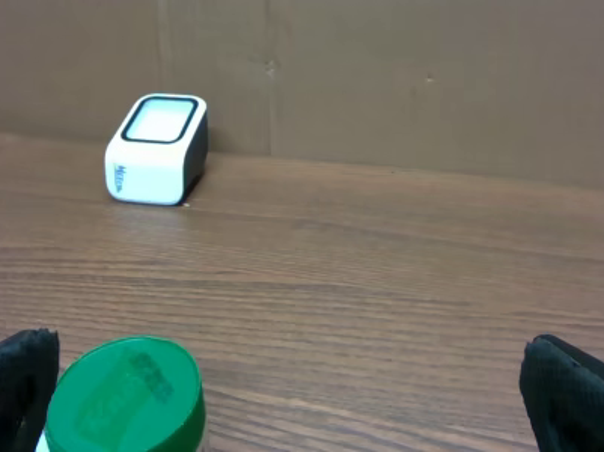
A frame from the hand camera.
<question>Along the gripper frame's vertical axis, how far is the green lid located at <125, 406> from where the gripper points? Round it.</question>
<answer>10 centimeters down.</answer>
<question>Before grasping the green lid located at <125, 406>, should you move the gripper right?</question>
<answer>No.</answer>
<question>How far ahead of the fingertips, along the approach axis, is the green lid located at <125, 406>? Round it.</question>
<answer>7 centimeters forward.</answer>
